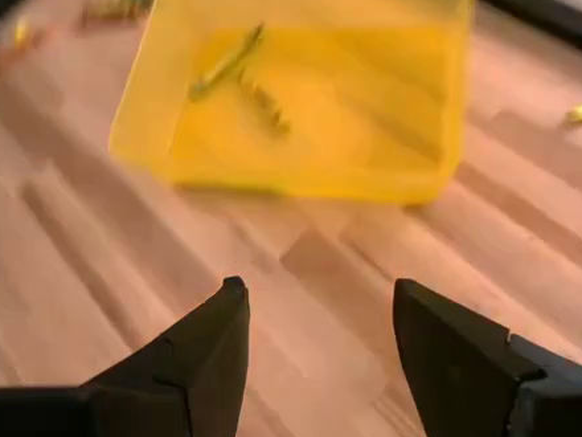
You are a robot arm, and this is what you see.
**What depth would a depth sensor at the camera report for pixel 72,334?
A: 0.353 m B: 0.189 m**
A

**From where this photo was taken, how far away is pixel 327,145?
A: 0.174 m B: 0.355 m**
B

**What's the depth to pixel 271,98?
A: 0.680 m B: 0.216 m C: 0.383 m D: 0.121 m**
C

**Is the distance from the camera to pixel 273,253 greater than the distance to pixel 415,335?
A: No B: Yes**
B

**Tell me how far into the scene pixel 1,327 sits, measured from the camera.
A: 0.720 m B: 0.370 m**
B

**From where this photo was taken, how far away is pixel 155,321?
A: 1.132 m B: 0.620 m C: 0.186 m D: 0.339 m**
D

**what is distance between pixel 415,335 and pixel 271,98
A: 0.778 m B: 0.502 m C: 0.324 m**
C

